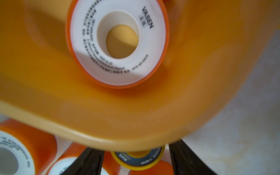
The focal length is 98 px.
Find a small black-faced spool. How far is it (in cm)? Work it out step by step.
Location: (138, 159)
Edges: (117, 162), (161, 157)
Apparent span = sqrt((161 - 117)^2 + (162 - 157)^2) = 44 px
Real span: about 4.5 cm
Depth = focal length * real span / apparent span = 98 * 4.5 / 44 = 10.0 cm
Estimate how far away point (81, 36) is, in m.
0.07
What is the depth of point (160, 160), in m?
0.12
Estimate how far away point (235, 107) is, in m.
0.11
